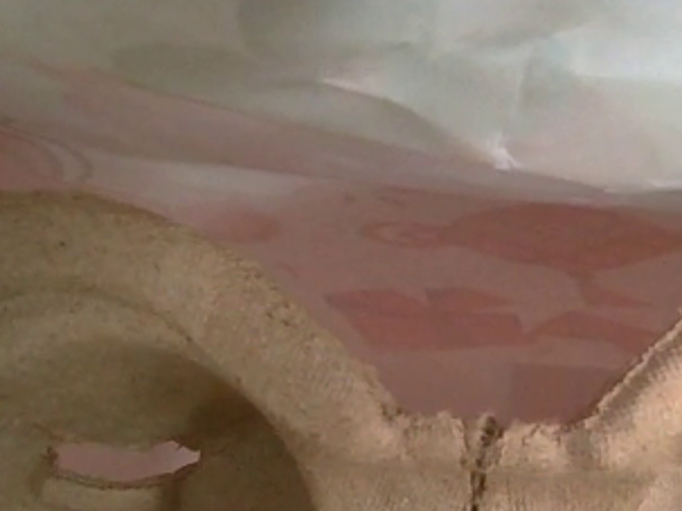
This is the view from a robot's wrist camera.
Question: how far away is point 16,489 from point 624,424
In meters, please. Tell me briefly.
Answer: distance from point 624,424 to point 16,489 is roughly 0.084m

Question: Length of the straight line joining the pulp cup carrier at 471,464 and point 133,314, in meters? Use a full sentence.
Answer: The actual distance between the pulp cup carrier at 471,464 and point 133,314 is close to 0.035m.

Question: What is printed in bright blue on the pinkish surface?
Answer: Nothing blue; the printed shapes are reddish.

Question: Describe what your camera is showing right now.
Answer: A tan, rough-textured molded carrier fills the lower part of the view, with a rounded hollow and a slot on the left. Behind it is a pinkish surface with darker red printed shapes, and a pale, crinkled translucent sheet stretches across the top.

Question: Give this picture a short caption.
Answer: Close-up of a molded pulp carrier by crinkled plastic

Question: Is point 395,329 or is the pulp cup carrier at 471,464 the farther one from the camera? Use a full sentence.
Answer: Comparing the pulp cup carrier at 471,464 and point 395,329, the more distant object is point 395,329.

Question: From this vantage point, how far off is point 16,489, in meters? Tell me briefly.
Answer: The depth of point 16,489 is 0.120m.

